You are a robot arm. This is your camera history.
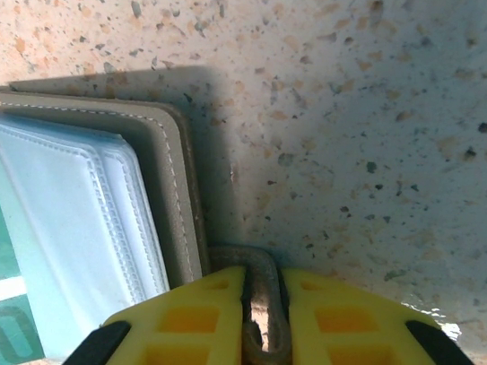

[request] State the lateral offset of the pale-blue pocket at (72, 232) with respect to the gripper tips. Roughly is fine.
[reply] left: 2 inches
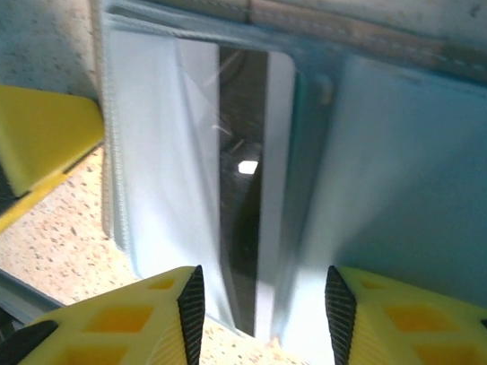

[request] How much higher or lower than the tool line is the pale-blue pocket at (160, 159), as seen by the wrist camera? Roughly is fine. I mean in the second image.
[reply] up: 1 inch
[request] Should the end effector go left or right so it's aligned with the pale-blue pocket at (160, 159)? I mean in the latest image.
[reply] left
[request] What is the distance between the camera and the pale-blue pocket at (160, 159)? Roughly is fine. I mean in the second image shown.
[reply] 4 inches
